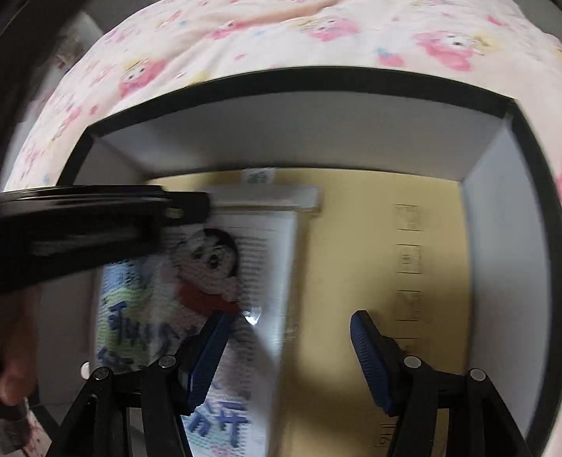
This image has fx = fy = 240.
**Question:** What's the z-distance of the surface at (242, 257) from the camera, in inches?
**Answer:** Close to 5.4 in.

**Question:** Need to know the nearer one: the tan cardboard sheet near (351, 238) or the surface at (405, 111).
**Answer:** The surface at (405, 111) is closer to the camera.

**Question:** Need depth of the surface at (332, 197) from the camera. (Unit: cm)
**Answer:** I'd say 15.9 cm.

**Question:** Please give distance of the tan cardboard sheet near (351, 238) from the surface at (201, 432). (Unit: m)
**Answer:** ~0.162 m

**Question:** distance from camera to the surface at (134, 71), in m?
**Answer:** Looks like 0.297 m.

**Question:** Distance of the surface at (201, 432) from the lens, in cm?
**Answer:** I'd estimate 10.6 cm.

